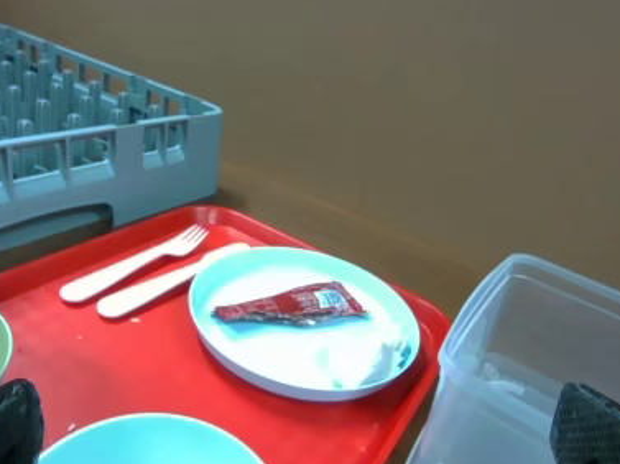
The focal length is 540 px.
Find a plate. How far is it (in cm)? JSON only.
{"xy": [333, 361], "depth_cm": 39.4}
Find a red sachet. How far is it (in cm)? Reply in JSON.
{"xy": [314, 303], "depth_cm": 44.1}
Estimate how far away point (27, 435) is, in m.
0.090
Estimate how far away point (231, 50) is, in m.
0.704
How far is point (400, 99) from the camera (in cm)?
60.7
